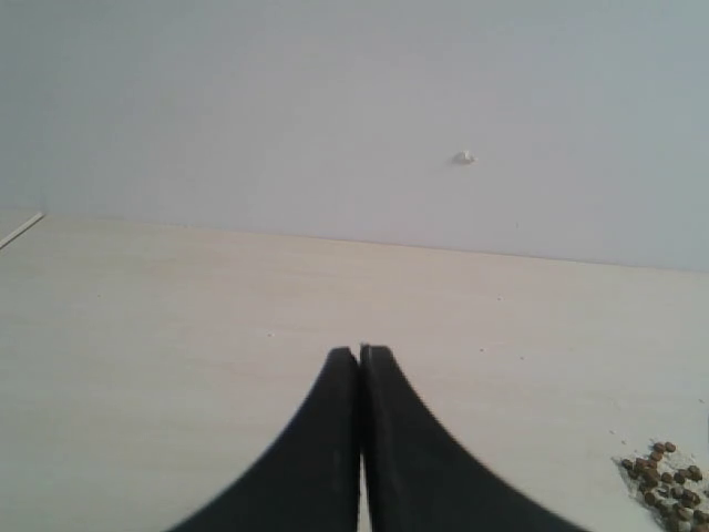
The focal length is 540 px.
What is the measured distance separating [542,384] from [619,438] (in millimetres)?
74

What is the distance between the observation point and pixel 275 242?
0.716m

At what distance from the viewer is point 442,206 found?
28.05 inches

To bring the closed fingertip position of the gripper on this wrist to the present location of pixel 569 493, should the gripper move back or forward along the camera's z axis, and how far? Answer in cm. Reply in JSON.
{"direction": "forward", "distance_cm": 26.2}

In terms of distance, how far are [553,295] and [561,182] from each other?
147 millimetres

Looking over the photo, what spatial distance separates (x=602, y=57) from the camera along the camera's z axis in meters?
0.619

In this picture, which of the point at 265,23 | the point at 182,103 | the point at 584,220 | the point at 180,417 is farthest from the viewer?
the point at 584,220

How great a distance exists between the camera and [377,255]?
0.705m

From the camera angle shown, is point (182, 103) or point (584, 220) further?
point (584, 220)

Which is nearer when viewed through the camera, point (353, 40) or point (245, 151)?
point (353, 40)

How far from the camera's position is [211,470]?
0.372 metres

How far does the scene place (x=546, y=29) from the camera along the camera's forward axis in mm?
606

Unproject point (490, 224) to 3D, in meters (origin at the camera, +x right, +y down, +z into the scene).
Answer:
(0.182, -0.023, 0.723)

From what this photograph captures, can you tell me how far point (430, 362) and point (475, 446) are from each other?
0.333 feet

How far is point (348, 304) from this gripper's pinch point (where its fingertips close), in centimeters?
46.8

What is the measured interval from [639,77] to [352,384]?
660mm

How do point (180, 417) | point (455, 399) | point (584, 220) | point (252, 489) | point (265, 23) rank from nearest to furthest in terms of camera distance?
point (252, 489)
point (180, 417)
point (455, 399)
point (265, 23)
point (584, 220)

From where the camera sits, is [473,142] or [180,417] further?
[473,142]

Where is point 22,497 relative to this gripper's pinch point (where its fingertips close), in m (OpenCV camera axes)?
(-0.206, 0.126, 0.221)

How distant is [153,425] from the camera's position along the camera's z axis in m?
0.405

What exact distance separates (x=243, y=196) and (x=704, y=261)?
0.621 meters

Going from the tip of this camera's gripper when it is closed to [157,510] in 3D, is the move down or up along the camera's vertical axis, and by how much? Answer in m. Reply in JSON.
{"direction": "down", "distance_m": 0.134}

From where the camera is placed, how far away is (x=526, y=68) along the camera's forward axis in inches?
24.68

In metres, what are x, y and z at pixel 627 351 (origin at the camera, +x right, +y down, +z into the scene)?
(0.276, 0.111, 0.553)

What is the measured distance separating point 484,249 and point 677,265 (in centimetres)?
26.0

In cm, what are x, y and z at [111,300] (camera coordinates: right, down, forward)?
(-24.3, 6.0, 55.4)

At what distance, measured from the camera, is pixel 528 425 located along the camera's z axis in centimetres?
44.1
